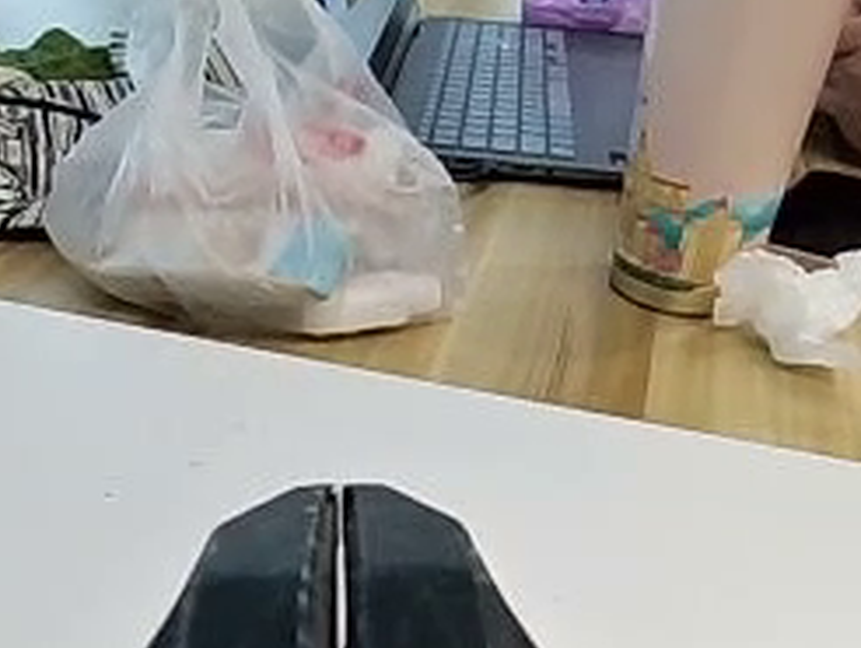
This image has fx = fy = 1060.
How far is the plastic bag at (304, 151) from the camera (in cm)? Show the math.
Actual span: about 16.8 cm
Edge pixels: (132, 75), (465, 222)
Apparent span = sqrt((465 - 132)^2 + (222 - 75)^2) = 364 px
Distance = focal length * actual span / apparent span = 1060 * 16.8 / 364 = 48.9 cm
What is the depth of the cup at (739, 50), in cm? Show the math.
Actual span: about 7.6 cm
Edge pixels: (649, 16), (819, 80)
Apparent span = sqrt((819 - 649)^2 + (80 - 16)^2) = 182 px
Distance = focal length * actual span / apparent span = 1060 * 7.6 / 182 = 44.3 cm
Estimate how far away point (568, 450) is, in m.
0.385
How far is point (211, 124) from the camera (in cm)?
45.8
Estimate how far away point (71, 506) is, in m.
0.347
